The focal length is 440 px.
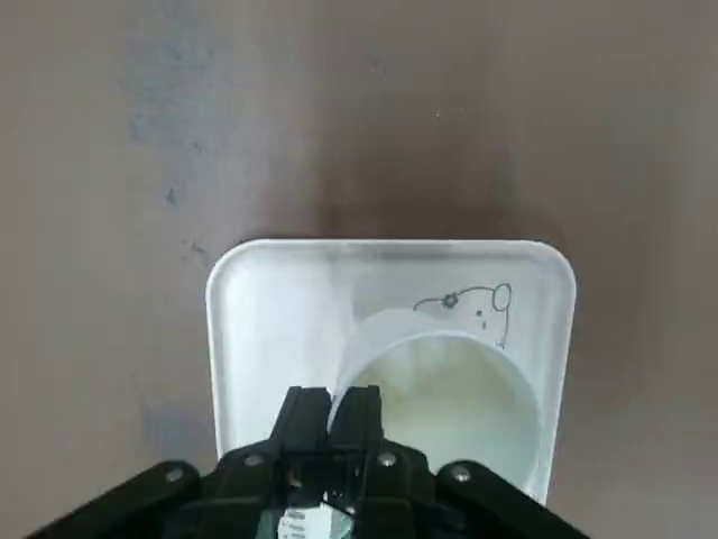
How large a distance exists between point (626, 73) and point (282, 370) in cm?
26.8

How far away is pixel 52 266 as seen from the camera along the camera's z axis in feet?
0.81

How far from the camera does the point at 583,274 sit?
0.896 ft

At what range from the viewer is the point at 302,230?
0.832ft

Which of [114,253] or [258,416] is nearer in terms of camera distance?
[114,253]

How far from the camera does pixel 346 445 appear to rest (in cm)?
11.3

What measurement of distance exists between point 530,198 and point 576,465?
0.643ft

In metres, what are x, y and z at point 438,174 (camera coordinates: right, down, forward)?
(0.044, -0.058, 0.251)

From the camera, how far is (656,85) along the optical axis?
24.8cm

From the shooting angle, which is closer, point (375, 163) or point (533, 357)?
point (375, 163)

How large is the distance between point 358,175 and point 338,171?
0.039ft

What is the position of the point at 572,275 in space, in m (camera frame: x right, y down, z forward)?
(0.129, 0.001, 0.264)

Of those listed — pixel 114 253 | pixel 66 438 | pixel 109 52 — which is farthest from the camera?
pixel 66 438

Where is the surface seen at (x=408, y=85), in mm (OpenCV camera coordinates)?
(26, -104, 238)

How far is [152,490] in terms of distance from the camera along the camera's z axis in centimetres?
8.9

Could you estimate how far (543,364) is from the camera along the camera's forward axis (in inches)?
11.23

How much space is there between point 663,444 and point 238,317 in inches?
12.21

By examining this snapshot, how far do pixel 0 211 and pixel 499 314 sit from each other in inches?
11.66

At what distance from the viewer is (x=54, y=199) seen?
0.784 feet

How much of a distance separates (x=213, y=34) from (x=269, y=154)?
6.6 cm

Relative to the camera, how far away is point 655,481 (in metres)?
0.32

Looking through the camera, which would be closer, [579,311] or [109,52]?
[109,52]

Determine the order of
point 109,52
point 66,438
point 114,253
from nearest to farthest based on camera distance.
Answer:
point 109,52, point 114,253, point 66,438
